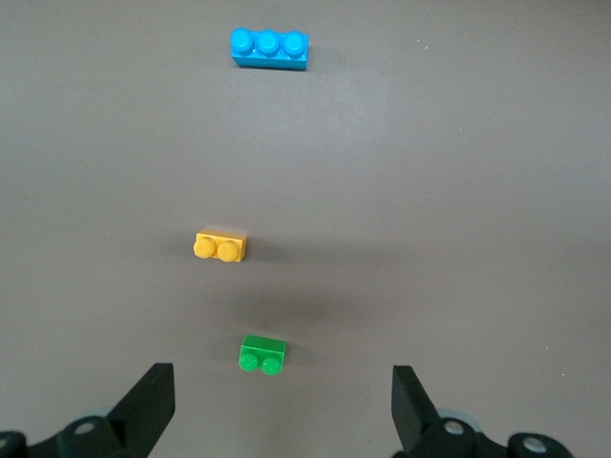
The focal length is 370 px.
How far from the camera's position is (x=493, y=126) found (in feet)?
1.67

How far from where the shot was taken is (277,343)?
55.3cm

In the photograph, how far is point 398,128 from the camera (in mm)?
510

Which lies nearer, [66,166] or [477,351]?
[66,166]

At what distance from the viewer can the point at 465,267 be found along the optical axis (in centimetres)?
54.5

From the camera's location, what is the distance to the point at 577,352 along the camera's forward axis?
56.9 cm

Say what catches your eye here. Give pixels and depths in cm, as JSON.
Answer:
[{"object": "blue three-stud brick", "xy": [271, 47], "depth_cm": 44.0}, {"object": "green two-stud brick", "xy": [262, 354], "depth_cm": 52.6}, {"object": "yellow block", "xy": [221, 247], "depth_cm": 48.6}]

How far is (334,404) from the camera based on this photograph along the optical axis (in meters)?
0.58

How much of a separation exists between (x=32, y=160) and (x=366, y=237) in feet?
1.58

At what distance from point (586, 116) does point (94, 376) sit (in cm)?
81.8

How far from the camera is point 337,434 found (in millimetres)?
592

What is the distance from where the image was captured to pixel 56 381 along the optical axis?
1.880 ft

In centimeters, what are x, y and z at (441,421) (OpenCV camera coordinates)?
(3.9, 5.5, 10.7)

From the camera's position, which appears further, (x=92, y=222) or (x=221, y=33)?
(x=92, y=222)

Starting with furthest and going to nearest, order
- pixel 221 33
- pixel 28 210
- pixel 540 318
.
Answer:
pixel 540 318
pixel 28 210
pixel 221 33

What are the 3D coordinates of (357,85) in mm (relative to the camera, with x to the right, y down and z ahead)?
(66, -200, 500)

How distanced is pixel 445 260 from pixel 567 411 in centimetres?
32.9

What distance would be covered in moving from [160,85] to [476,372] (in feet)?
2.06
